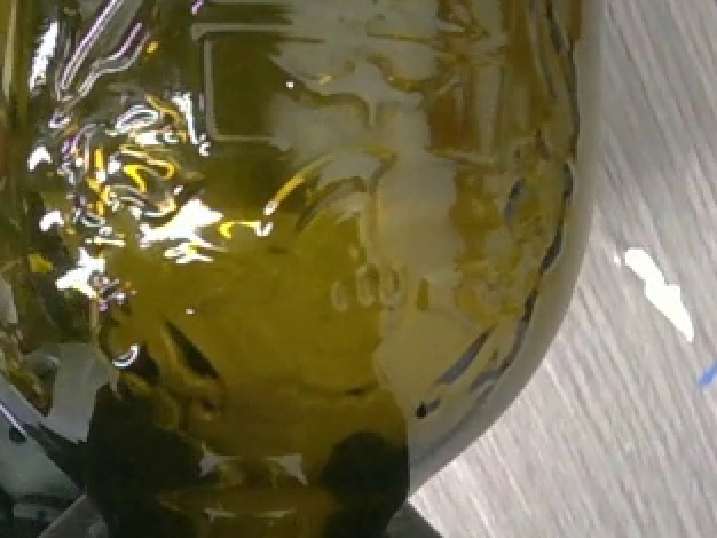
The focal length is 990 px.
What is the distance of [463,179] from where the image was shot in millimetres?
105

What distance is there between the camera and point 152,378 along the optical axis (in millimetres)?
100

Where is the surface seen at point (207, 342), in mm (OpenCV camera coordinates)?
(-15, 7, 99)

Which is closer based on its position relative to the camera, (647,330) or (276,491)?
(276,491)

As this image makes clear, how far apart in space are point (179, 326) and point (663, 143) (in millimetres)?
192

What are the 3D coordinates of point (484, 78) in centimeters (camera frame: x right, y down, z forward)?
(1.3, -1.9, 10.6)

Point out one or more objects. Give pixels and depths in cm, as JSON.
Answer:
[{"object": "bottle", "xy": [255, 136], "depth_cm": 9.8}]

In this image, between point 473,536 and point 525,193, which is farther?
point 473,536

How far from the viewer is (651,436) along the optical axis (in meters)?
0.280

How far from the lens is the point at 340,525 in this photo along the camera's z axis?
0.107m

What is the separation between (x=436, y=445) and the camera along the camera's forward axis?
0.113 meters

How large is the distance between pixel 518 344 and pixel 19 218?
57mm

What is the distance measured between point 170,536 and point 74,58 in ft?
0.168

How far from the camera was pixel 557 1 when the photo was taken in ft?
0.373

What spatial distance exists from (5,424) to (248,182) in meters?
0.222

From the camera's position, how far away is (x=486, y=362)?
0.112 m

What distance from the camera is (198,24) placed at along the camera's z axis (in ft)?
0.322

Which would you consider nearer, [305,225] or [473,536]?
[305,225]
